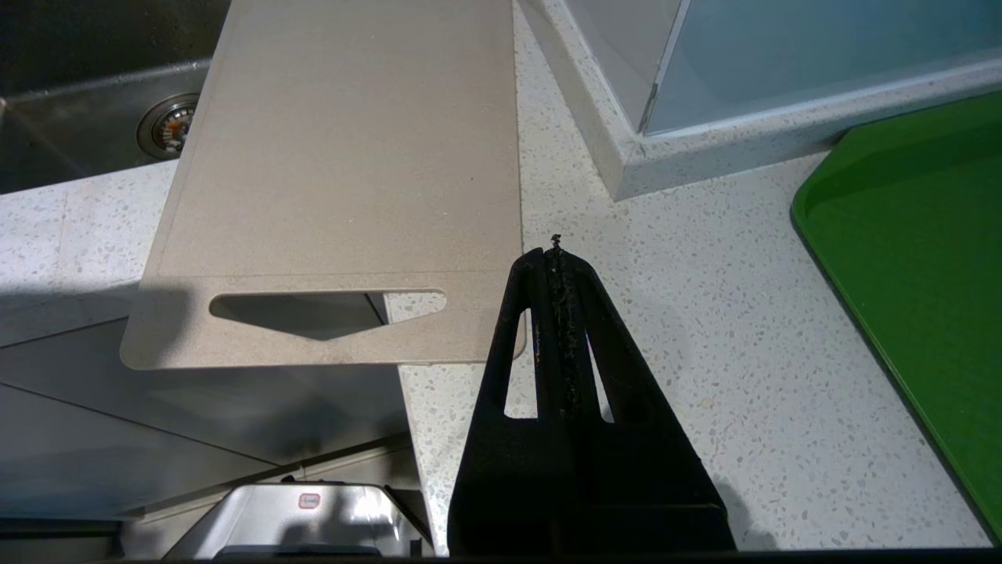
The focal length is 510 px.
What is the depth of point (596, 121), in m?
0.339
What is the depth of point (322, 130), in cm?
37.3
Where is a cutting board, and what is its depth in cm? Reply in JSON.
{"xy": [346, 185], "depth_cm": 35.2}
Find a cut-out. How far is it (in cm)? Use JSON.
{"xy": [322, 316], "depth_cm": 32.5}
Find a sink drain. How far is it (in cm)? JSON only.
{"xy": [161, 135], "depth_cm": 67.2}
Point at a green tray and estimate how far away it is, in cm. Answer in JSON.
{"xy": [899, 198], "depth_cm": 35.5}
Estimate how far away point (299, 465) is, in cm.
105.3
